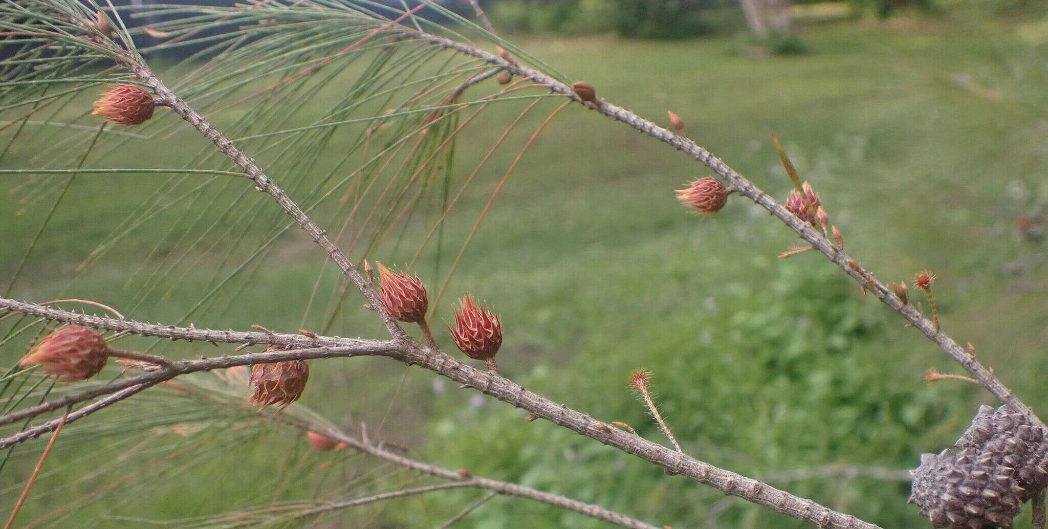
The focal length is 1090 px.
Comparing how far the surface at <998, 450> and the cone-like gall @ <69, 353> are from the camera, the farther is the surface at <998, 450>.
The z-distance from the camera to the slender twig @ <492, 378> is one hundred forty-three millimetres.
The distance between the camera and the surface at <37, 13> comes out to one hundred seventy-eight millimetres.
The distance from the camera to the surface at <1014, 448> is one hundred fifty-one millimetres.
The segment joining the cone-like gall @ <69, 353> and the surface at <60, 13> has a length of eighty-four millimetres.
